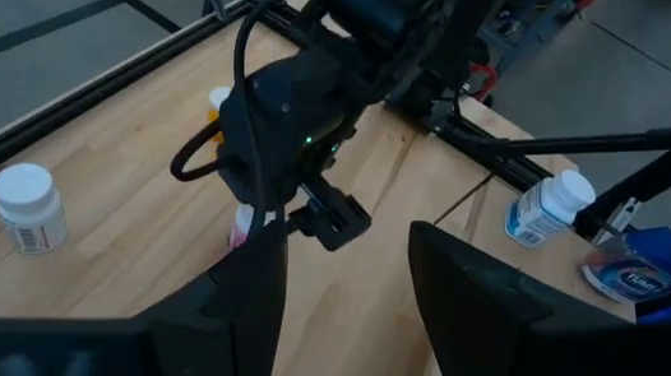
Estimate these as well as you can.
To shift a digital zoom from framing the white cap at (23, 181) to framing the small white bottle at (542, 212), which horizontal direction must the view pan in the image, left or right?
Right
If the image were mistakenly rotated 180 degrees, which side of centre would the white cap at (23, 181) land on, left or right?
Right
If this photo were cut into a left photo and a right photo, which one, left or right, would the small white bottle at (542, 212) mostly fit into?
Right
